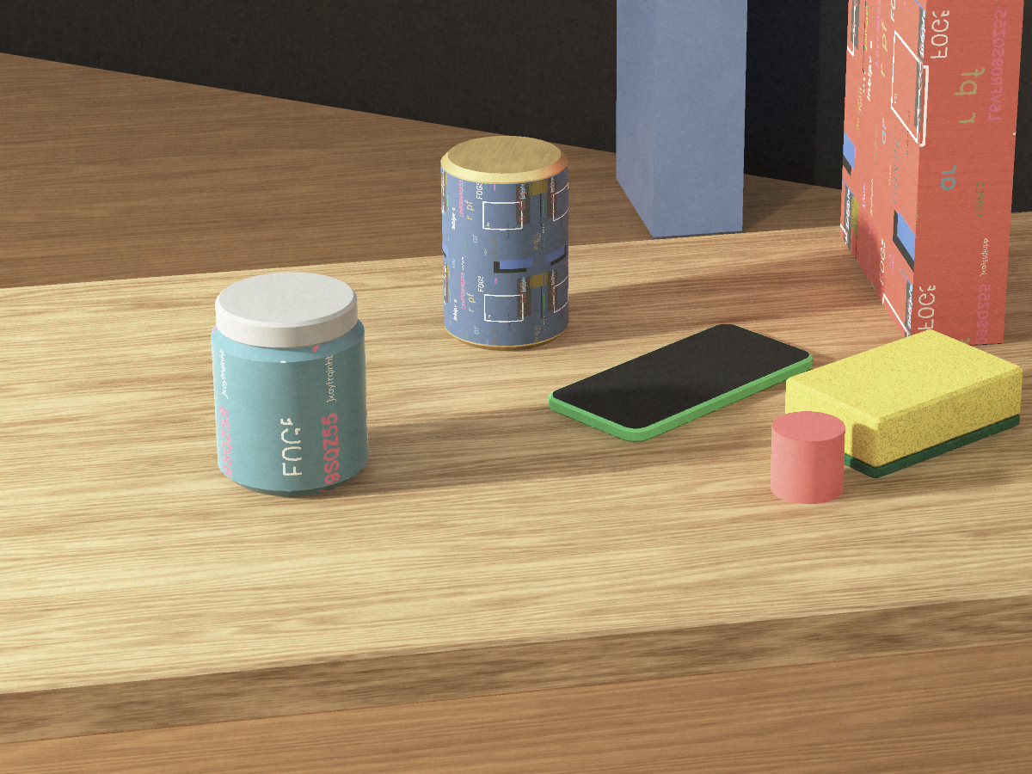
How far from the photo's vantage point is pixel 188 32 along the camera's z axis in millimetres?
4660

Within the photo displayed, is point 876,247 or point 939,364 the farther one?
point 876,247

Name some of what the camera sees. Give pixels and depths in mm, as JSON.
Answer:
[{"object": "cylinder", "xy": [807, 457], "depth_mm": 1541}, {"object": "jar", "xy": [290, 383], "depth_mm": 1534}]

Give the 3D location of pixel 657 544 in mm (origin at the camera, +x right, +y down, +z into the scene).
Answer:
(72, 80, 1511)

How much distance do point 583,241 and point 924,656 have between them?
1.208 meters

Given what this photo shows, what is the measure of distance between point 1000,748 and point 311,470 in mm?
1409

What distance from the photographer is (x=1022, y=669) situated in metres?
2.951

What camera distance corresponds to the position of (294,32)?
4.565m

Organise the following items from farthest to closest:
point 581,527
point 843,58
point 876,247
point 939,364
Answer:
1. point 843,58
2. point 876,247
3. point 939,364
4. point 581,527

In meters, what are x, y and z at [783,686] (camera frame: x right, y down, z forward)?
(0.263, 0.295, 2.924)

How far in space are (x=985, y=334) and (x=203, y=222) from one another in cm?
249.7

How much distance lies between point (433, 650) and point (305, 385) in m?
0.188

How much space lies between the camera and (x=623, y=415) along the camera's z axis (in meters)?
1.636

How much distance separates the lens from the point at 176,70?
469.9cm

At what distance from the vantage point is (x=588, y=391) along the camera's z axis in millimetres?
1667

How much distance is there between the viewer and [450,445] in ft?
5.326

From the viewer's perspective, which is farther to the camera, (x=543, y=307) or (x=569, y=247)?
(x=569, y=247)

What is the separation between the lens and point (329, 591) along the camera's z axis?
1468mm
